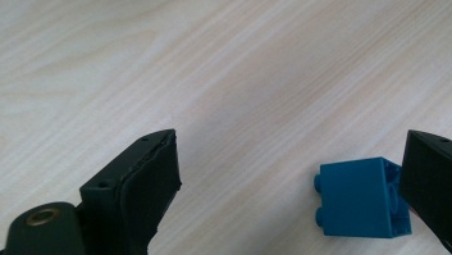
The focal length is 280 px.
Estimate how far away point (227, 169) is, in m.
0.142
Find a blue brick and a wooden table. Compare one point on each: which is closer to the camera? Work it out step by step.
Blue brick: pixel (361, 199), depth ≈ 11.7 cm
Wooden table: pixel (250, 59), depth ≈ 16.1 cm
Compare the depths: 11.7 < 16.1
Answer: blue brick
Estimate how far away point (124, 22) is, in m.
0.164
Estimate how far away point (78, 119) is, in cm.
14.6
